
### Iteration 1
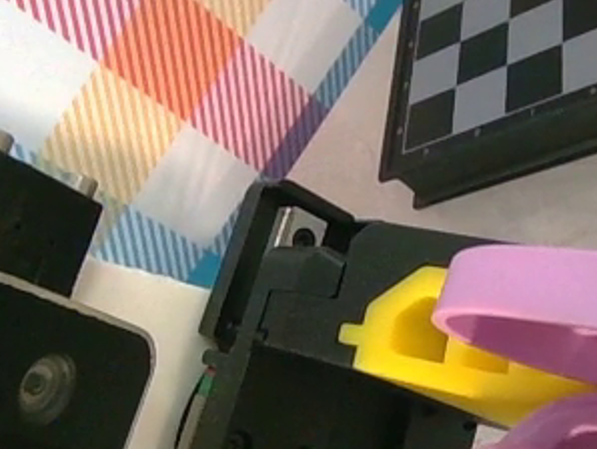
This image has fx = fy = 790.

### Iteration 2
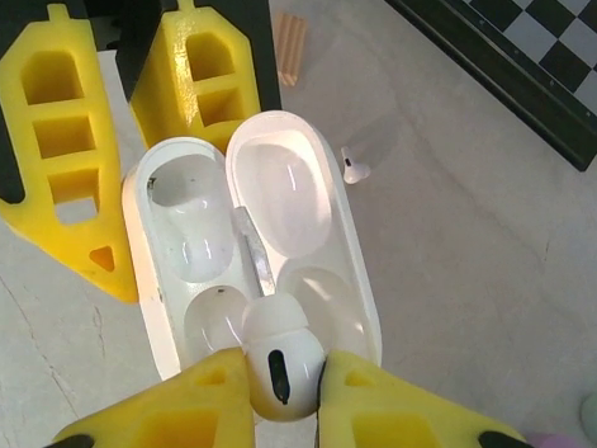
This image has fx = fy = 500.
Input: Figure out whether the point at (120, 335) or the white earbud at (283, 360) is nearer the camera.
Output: the white earbud at (283, 360)
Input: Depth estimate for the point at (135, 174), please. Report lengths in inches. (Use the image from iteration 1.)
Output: 27.5 in
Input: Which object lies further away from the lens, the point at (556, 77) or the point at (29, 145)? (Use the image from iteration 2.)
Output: the point at (556, 77)
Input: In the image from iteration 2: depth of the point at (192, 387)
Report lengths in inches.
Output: 3.0 in
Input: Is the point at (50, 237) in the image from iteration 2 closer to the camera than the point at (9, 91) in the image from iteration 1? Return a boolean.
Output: true
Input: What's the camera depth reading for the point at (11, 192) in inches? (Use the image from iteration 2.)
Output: 3.7 in
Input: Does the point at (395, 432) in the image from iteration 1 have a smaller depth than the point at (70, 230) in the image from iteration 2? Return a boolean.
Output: false
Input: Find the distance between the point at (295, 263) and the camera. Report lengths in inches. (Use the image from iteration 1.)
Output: 5.5 in
